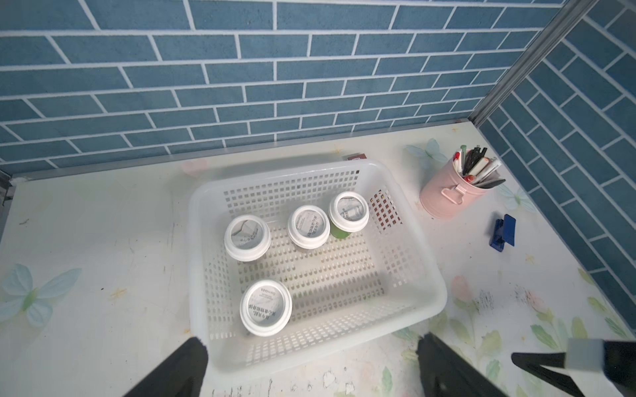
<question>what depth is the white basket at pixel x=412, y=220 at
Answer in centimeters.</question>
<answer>37.0 centimeters</answer>
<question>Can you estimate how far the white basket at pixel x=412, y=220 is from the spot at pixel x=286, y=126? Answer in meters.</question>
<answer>0.357 meters</answer>
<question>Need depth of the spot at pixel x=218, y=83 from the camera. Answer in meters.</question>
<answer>0.414 meters</answer>
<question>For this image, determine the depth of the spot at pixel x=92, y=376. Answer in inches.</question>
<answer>12.4 inches</answer>
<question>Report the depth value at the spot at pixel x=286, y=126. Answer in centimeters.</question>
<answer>54.4 centimeters</answer>
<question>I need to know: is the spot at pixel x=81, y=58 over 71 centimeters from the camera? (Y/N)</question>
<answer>N</answer>
